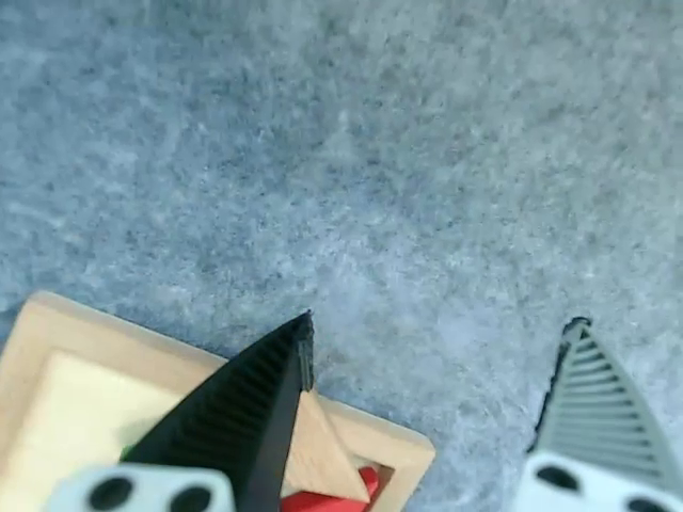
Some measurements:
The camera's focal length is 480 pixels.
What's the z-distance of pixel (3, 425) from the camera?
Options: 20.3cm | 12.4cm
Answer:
12.4cm
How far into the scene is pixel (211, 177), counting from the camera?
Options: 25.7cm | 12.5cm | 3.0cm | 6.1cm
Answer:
12.5cm
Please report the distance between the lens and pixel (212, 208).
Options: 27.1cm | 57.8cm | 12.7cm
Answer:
12.7cm
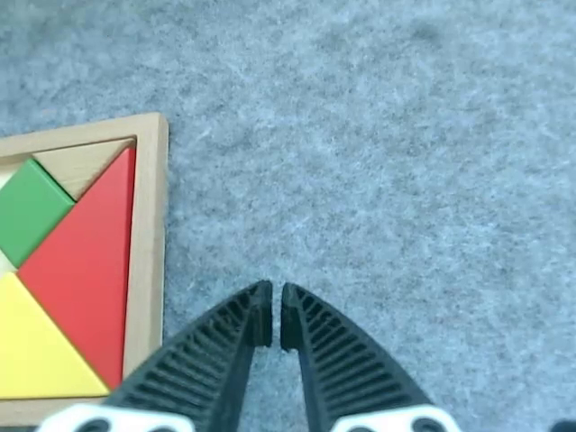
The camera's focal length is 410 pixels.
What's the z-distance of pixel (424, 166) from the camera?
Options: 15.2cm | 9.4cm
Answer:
15.2cm
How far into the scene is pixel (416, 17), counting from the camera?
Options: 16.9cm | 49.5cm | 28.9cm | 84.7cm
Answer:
16.9cm
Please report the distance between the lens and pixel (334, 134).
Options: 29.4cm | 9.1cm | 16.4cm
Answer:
16.4cm
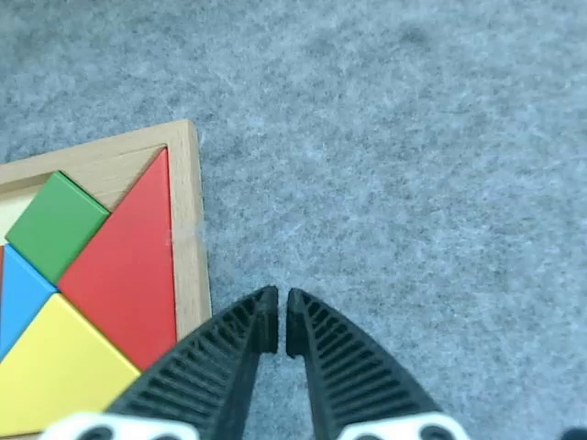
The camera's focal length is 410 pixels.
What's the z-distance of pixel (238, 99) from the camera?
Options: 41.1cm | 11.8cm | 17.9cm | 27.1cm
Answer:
17.9cm
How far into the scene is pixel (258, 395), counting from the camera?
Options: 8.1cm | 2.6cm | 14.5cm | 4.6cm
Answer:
14.5cm
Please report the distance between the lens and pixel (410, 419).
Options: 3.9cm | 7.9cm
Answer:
7.9cm
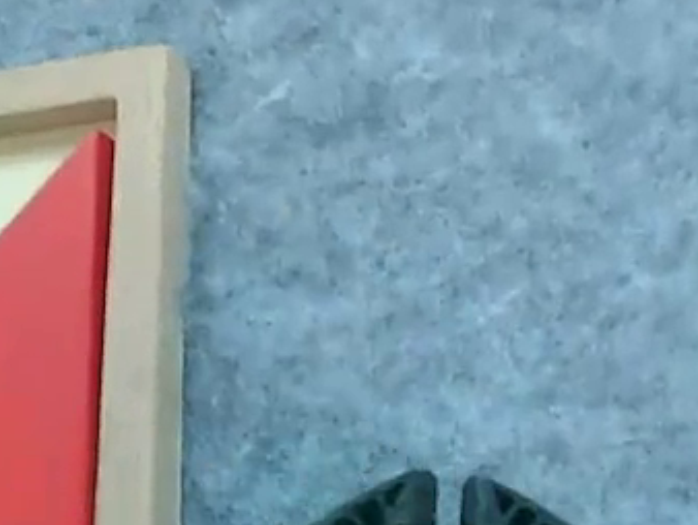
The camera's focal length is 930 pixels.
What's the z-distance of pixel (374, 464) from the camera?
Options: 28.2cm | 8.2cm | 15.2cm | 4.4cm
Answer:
15.2cm
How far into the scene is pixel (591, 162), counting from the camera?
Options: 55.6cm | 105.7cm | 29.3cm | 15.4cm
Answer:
15.4cm
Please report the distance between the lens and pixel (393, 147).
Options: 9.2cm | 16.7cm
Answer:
16.7cm
